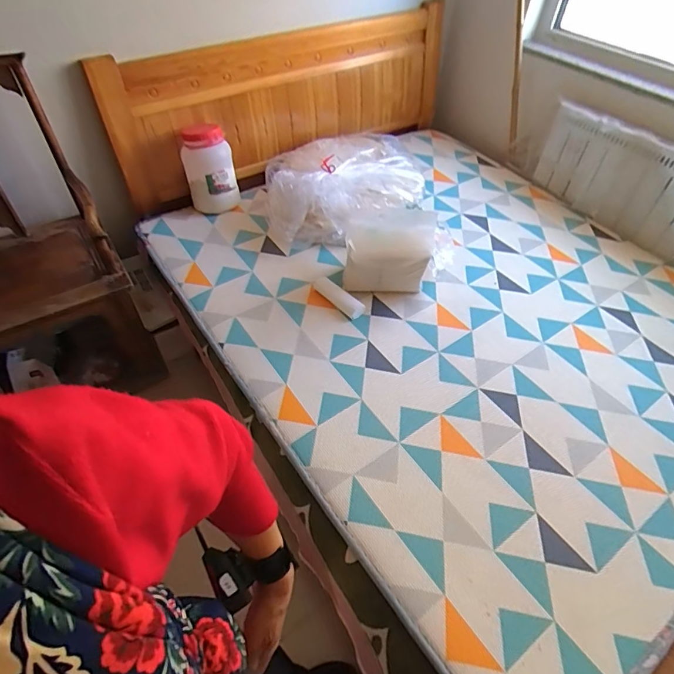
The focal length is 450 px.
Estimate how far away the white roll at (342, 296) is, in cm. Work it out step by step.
Endpoints: (316, 279), (361, 315)
Physical span ≈ 18.0 cm
Span in pixels = √((361 - 316)² + (315 - 279)²) = 58 px
Distance = focal length · physical span / span in pixels = 450 · 18.0 / 58 = 139.7 cm
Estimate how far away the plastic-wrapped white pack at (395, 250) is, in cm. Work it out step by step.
Endpoints: (346, 249), (433, 249)
Physical span ≈ 26.6 cm
Span in pixels = 433 - 346 = 87 px
Distance = focal length · physical span / span in pixels = 450 · 26.6 / 87 = 137.6 cm
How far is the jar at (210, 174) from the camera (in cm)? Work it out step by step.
Endpoints: (198, 124), (221, 213)
Physical span ≈ 32.7 cm
Span in pixels = √((221 - 198)² + (213 - 124)²) = 92 px
Distance = focal length · physical span / span in pixels = 450 · 32.7 / 92 = 159.9 cm
